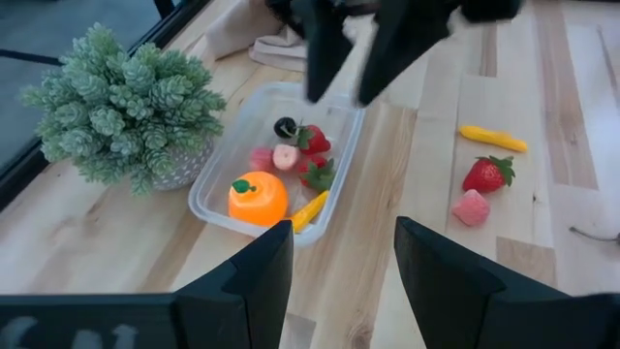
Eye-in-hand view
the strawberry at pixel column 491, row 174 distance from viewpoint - 28.5 cm
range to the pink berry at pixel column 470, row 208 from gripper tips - 20.5 cm
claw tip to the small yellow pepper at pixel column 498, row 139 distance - 29.3 cm
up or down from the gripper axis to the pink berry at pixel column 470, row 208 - down
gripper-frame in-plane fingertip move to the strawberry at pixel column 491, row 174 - right by 15.2 cm, down by 3.9 cm
